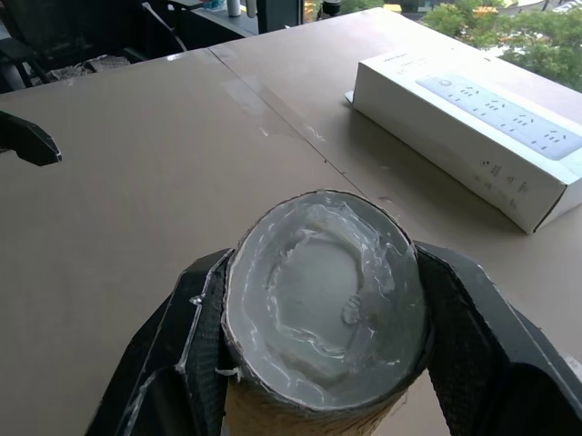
Tell which is farther away: pixel (210, 104) or pixel (259, 297). pixel (210, 104)
At what distance from the camera does pixel (209, 336) appear? approx. 2.9 inches
how much further is pixel (477, 66) than pixel (381, 212) from the cam approx. 17.0 inches
quick q: pixel (518, 200) farther from cam than pixel (273, 396)? (yes/no) yes
What's the spatial distance between pixel (273, 396) and pixel (209, 336)? approx. 0.7 inches
